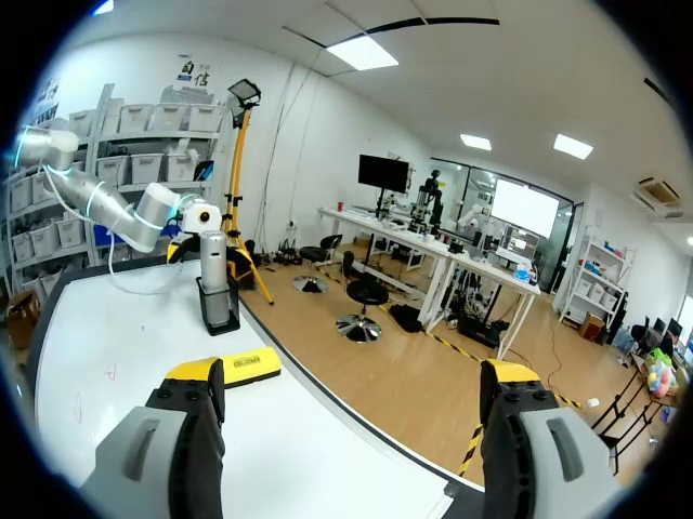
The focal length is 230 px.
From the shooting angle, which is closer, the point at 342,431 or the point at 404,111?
the point at 342,431

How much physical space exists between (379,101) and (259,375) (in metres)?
4.151

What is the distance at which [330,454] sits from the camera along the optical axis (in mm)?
221

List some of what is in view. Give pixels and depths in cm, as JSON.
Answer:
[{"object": "probe", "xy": [213, 265], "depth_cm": 35.3}]

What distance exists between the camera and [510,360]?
1.646m

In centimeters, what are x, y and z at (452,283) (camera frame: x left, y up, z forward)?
(-112.6, -21.6, 240.5)

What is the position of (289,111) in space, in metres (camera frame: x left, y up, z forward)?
(0.777, 1.898, 2.295)

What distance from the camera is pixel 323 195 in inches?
126.70

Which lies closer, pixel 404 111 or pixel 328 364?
pixel 328 364

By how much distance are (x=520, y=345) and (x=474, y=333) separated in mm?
692

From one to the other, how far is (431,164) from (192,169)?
5.506m

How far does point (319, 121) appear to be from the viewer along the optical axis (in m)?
2.681

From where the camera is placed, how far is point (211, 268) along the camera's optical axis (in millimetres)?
353

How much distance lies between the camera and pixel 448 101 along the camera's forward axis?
248.8 cm

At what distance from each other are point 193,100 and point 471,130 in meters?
4.199

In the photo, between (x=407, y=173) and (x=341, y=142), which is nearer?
(x=407, y=173)

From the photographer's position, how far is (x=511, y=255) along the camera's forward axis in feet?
5.371

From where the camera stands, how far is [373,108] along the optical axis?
330.7 centimetres
